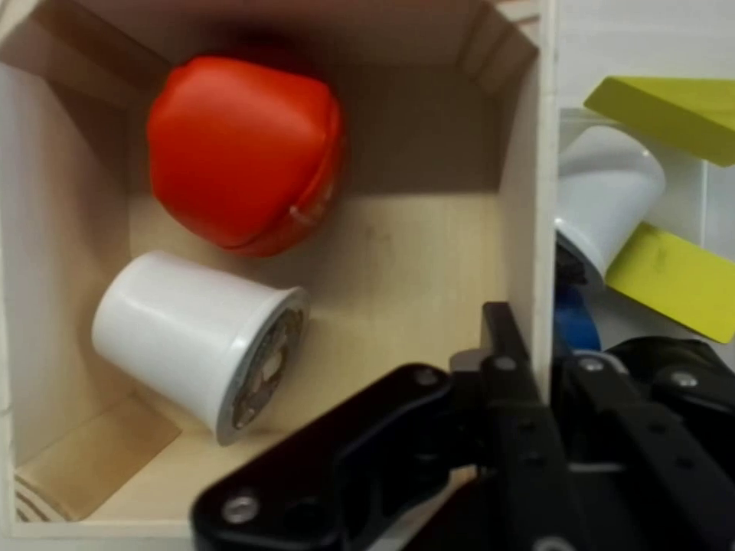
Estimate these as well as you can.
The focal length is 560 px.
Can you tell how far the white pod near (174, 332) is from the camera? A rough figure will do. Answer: 0.15 metres
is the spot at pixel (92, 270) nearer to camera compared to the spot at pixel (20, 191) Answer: no
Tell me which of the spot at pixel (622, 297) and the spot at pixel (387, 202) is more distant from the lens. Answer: the spot at pixel (622, 297)
